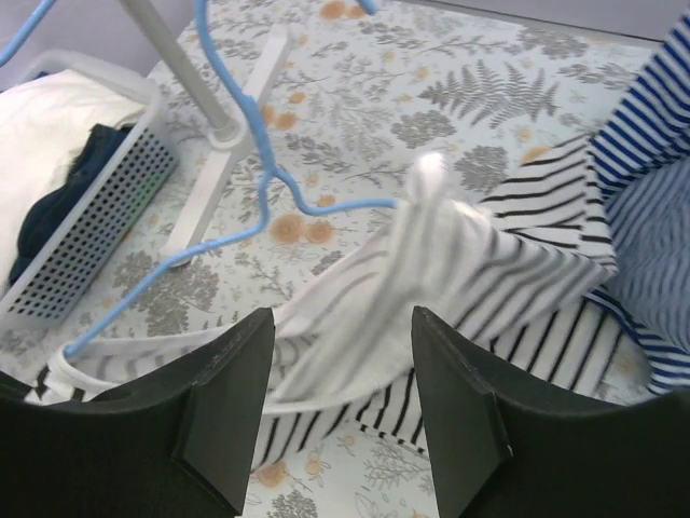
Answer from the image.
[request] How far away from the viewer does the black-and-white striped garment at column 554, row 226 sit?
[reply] The black-and-white striped garment at column 554, row 226 sits about 35.0 cm away.
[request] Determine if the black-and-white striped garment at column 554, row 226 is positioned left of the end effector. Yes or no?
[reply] No.
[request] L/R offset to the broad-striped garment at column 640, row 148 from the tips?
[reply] For the broad-striped garment at column 640, row 148: 24.8 cm to the right.
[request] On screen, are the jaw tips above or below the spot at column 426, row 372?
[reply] In the picture, the jaw tips are above the spot at column 426, row 372.
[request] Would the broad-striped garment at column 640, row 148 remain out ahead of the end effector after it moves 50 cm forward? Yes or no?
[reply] No.
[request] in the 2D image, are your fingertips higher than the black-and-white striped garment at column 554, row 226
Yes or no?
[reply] No.
